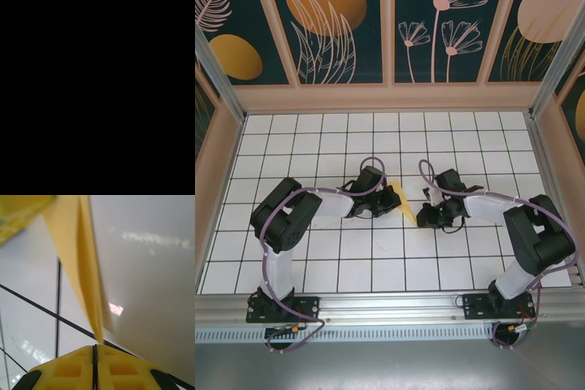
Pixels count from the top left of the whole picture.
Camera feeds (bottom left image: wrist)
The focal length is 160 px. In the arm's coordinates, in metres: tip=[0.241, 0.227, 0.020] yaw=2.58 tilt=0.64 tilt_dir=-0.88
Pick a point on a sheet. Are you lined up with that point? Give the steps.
Sheet: pixel (85, 276)
Where the gripper would land, going straight down: (108, 341)
Offset right in the picture ~ -0.014 m
Offset up in the picture ~ 0.043 m
Picture right, in the arm's axes = (cos(yaw), sin(yaw)) = (cos(2.58), sin(2.58)) = (-0.846, 0.533)
Picture up, in the arm's axes = (-sin(yaw), cos(yaw)) = (-0.533, -0.846)
Move = offset right * picture right + offset up * picture up = -0.014 * (-0.846, 0.533) + 0.043 * (-0.533, -0.846) = (-0.011, -0.044) m
Target = tip + move = (0.241, 0.227) + (-0.011, -0.044) = (0.230, 0.183) m
Length of the move = sqrt((-0.011)**2 + (-0.044)**2) = 0.045 m
Lined up (within 0.02 m)? 0.045 >= 0.02, so no
